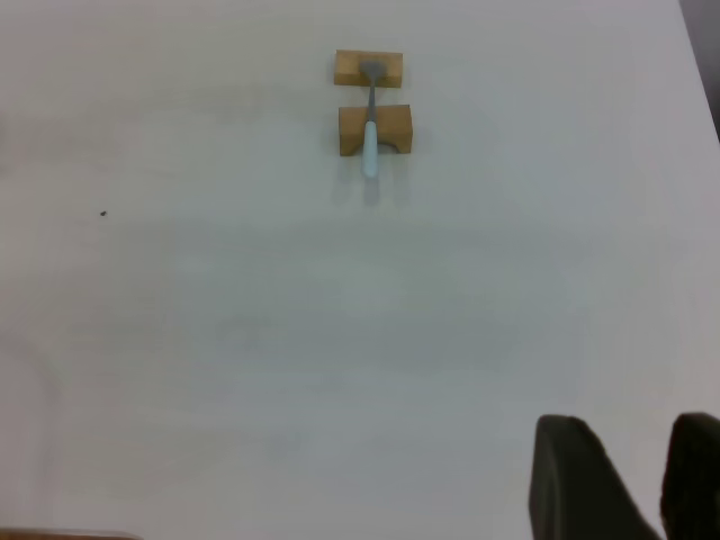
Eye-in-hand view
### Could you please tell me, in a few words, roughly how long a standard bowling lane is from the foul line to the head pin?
About 60 feet (18 metres).

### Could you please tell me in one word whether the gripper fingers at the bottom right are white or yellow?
Black

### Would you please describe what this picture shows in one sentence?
A small utensil with a light blue handle and a grey end rests across two brown blocks on a pale surface, with dark gripper fingers at the bottom right.

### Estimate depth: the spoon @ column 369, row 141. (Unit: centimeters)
About 55.6cm.

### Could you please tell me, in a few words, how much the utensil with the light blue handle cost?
Can't tell from the photo.

